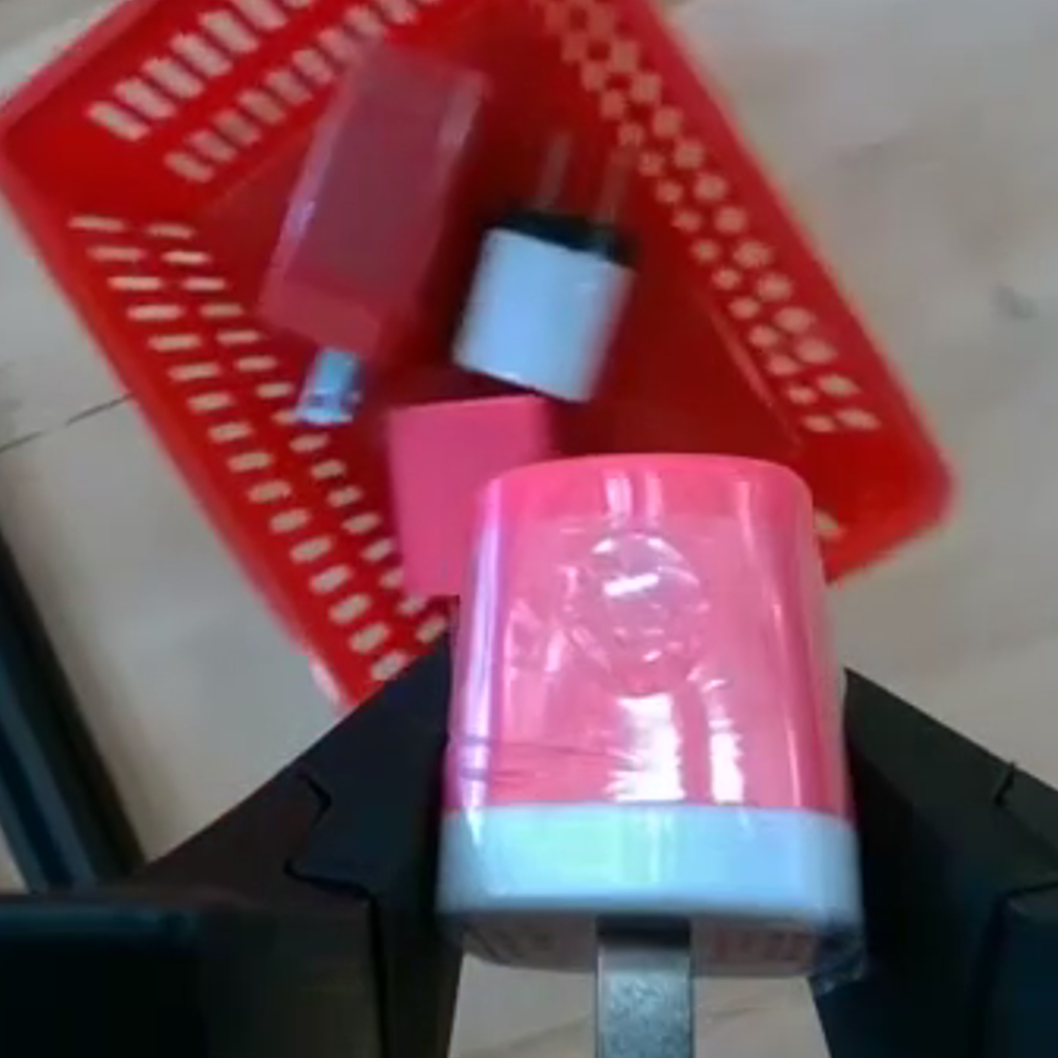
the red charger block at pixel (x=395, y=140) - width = 0.028 m.
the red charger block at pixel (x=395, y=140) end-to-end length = 0.055 m.
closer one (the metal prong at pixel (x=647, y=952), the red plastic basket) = The metal prong.
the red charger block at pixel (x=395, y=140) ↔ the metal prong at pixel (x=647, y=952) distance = 0.153 m.
